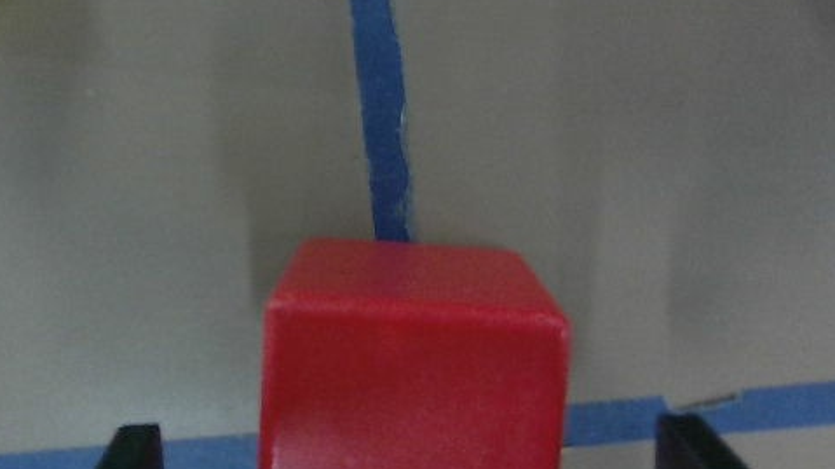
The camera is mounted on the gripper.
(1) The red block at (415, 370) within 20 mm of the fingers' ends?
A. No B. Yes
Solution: A
